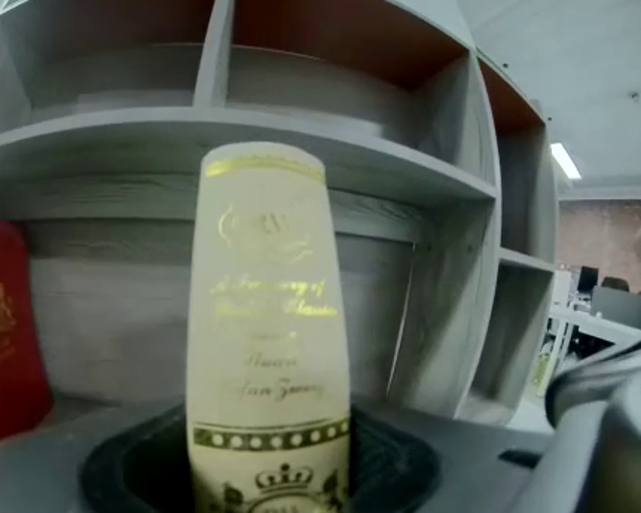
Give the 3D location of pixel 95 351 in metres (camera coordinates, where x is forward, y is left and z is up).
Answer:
(0.186, 0.293, -0.123)

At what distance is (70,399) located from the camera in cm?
15.6

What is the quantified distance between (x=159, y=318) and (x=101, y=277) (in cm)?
9.5

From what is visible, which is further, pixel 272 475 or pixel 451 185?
pixel 451 185

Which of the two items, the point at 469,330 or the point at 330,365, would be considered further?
the point at 469,330

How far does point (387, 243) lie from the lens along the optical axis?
0.341m

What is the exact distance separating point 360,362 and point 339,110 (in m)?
0.376

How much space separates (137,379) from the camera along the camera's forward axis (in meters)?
0.211

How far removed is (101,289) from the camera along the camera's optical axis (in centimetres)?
19.4

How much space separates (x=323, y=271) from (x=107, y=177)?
0.917 ft

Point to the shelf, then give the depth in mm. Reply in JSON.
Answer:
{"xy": [110, 305], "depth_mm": 199}

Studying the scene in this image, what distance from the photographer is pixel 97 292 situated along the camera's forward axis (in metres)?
0.191

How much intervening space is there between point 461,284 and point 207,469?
310mm

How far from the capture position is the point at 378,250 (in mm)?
336

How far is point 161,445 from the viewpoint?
0.125ft

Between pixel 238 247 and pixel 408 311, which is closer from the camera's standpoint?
pixel 238 247

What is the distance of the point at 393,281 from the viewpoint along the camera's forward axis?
0.350m

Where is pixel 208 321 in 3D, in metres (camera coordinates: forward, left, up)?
(0.053, 0.030, -0.018)
